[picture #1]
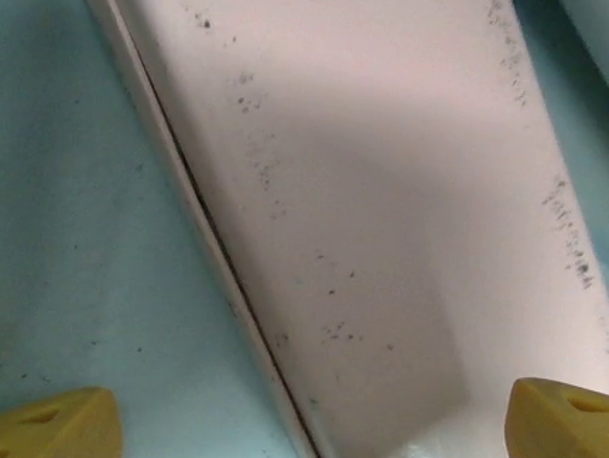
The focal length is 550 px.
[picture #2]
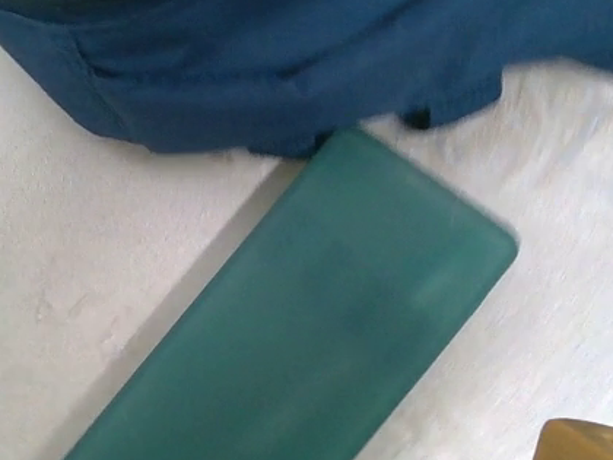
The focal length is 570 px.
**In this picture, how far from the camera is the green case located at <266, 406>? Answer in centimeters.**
16.9

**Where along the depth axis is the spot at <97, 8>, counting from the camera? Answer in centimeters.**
14.8

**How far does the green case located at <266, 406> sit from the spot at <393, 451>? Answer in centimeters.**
4.7

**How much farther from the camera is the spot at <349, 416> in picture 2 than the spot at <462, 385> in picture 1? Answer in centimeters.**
6.9

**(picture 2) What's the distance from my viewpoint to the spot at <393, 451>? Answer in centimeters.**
18.6

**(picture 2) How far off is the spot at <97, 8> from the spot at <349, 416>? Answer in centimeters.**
13.4

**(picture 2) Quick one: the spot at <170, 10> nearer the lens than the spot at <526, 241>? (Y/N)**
Y

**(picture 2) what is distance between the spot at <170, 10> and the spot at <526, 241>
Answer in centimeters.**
13.4

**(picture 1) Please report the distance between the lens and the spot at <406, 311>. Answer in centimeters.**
9.3

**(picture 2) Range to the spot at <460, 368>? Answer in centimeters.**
18.9

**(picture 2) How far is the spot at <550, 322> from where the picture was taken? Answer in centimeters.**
19.0

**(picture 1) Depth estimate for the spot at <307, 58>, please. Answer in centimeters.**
8.3

